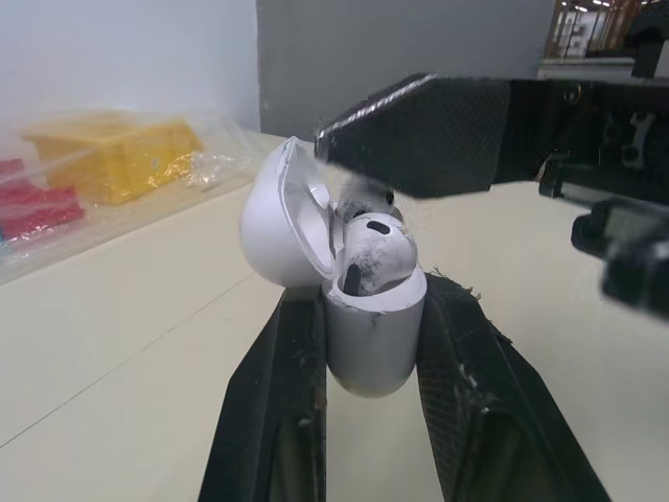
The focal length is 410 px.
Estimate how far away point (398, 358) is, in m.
0.076
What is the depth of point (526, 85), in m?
0.095
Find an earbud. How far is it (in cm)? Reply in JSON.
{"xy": [379, 250], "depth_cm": 7.5}
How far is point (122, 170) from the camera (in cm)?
49.2
